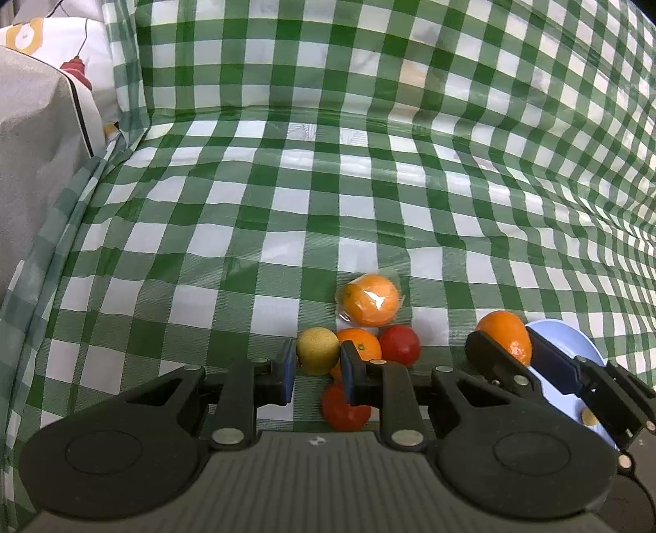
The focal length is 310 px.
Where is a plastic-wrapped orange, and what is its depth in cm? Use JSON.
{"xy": [370, 300], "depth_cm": 20.2}
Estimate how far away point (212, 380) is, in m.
0.091
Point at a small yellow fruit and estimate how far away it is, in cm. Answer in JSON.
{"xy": [317, 345], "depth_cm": 13.9}
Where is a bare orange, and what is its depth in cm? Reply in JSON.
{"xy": [504, 326], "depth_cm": 14.3}
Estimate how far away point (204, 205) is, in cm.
25.6
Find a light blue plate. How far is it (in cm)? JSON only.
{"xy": [556, 332], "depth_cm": 21.5}
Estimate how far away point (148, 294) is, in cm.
20.3
